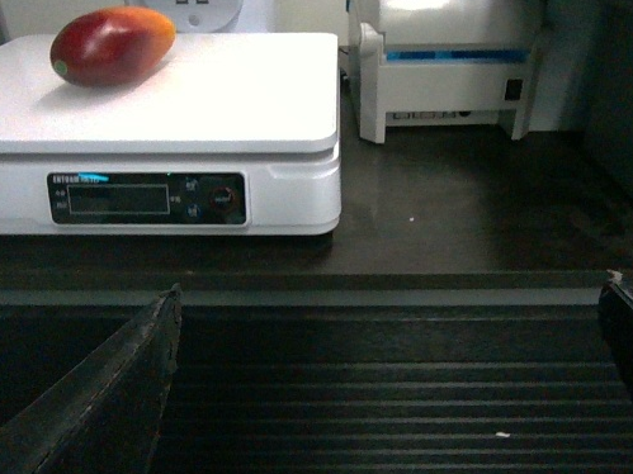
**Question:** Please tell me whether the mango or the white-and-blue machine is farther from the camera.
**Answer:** the white-and-blue machine

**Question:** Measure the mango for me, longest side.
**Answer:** 99 millimetres

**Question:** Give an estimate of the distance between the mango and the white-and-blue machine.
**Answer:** 287 millimetres

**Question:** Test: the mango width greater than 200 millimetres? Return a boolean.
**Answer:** false

